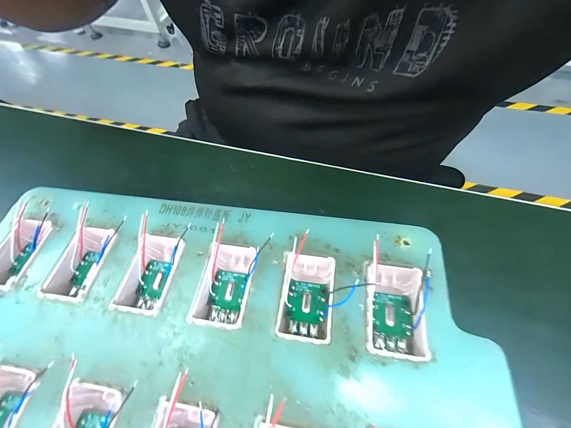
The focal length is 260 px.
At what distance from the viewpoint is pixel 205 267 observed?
0.107 metres

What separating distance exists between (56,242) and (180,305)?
0.225 ft

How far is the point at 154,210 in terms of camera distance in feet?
0.398

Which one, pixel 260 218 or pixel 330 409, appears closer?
pixel 330 409

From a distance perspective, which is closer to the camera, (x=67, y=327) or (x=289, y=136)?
(x=67, y=327)

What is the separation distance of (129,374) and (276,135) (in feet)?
0.626

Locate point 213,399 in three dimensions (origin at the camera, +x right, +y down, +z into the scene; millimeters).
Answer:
(-23, 60, 83)

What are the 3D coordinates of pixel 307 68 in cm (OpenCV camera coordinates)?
(1.7, -11.6, 20.4)

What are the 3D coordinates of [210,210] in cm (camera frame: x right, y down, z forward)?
(-3.5, -0.2, 12.0)

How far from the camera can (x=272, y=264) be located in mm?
105

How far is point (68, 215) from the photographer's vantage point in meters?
0.124

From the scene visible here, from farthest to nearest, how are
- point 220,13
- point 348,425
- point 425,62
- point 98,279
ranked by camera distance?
point 220,13
point 425,62
point 98,279
point 348,425

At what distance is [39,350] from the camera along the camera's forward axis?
93 millimetres

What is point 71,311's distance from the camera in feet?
0.327

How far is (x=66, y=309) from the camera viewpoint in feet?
0.329

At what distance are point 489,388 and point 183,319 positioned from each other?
4.07 inches

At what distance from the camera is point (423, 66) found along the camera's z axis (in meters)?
0.157

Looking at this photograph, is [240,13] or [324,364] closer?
[324,364]

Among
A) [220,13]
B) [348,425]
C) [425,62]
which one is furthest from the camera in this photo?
[220,13]

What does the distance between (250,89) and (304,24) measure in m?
0.068

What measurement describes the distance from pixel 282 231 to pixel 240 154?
0.087 m

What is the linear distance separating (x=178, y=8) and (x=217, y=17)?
0.071 meters

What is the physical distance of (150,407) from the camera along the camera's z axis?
0.271ft
